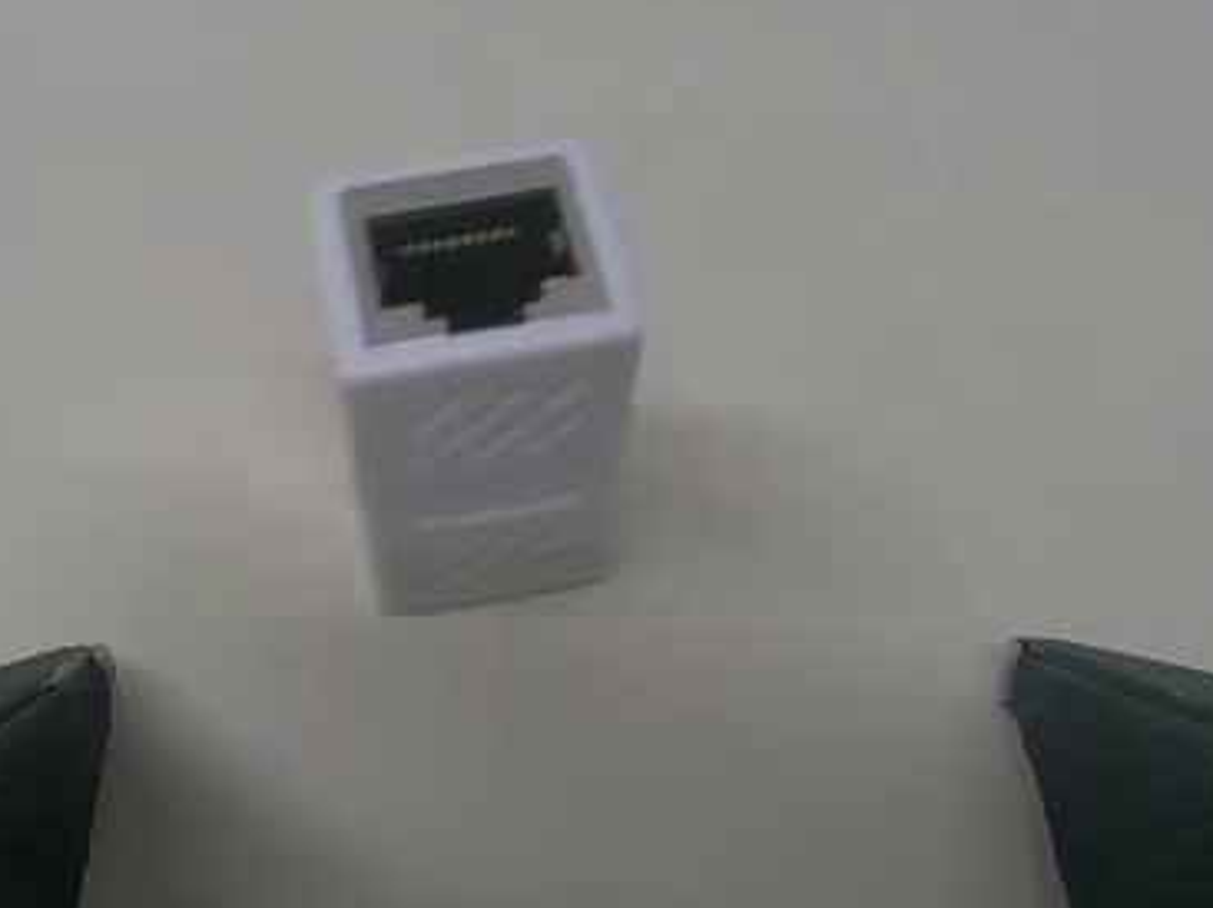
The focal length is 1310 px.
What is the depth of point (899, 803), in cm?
9.9
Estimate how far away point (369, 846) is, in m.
0.098
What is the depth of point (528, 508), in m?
0.096
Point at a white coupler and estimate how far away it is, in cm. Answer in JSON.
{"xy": [482, 369], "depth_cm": 8.2}
